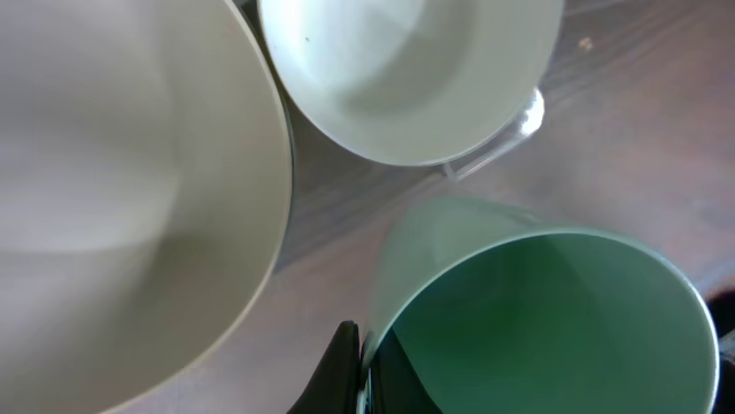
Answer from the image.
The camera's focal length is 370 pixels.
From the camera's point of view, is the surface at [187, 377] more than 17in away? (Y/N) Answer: N
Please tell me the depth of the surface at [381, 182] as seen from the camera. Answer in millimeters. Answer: The distance between the lens and the surface at [381, 182] is 231mm.
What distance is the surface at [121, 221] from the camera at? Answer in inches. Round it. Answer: The depth of the surface at [121, 221] is 7in.
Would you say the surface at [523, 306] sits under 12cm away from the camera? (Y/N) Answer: N
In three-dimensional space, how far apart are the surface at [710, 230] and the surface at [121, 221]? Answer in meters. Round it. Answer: Measured in 3D, the distance from the surface at [710, 230] to the surface at [121, 221] is 0.47m.
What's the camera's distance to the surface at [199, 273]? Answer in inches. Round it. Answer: Looking through the camera, the surface at [199, 273] is about 7in away.
